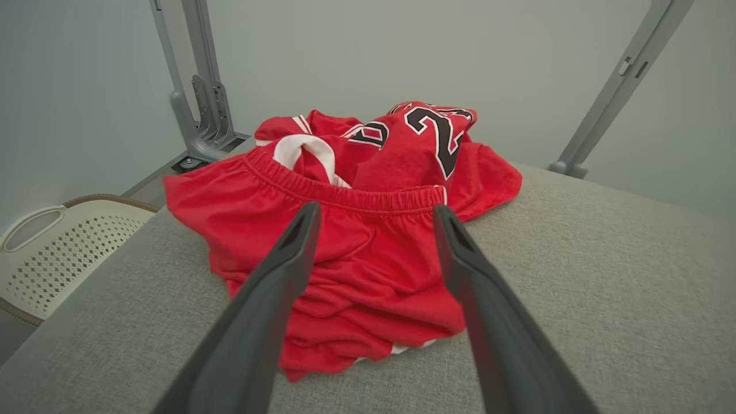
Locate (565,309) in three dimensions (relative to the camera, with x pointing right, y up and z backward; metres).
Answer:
(0.153, -0.086, -0.211)

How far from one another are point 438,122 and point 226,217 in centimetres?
17.9

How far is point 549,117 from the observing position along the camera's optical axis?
606 mm

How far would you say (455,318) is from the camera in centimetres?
16.1

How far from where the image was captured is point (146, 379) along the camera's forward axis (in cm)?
15.4

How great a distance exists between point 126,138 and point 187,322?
554 millimetres

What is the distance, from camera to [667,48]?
18.94 inches

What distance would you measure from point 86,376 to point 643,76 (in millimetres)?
863

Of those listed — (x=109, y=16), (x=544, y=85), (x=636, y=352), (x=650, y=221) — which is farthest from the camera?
(x=544, y=85)

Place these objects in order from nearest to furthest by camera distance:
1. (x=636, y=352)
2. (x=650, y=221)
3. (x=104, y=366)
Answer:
(x=104, y=366) → (x=636, y=352) → (x=650, y=221)

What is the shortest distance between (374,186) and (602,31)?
0.575m

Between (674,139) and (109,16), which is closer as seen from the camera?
(109,16)

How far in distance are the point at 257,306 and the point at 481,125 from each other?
0.668 m

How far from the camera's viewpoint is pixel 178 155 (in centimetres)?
67.8

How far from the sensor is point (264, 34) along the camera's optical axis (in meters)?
0.596

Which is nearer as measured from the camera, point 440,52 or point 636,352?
point 636,352

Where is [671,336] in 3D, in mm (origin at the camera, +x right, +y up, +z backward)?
(236, -107, -202)

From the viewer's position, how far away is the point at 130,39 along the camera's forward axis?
0.497 metres

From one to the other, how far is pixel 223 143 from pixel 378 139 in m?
0.671

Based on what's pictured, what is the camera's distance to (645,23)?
1.527 ft

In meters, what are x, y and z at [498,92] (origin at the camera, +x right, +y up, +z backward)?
(0.276, 0.222, -0.584)

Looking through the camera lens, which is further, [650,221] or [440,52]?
[440,52]

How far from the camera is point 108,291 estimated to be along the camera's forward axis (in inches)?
7.47
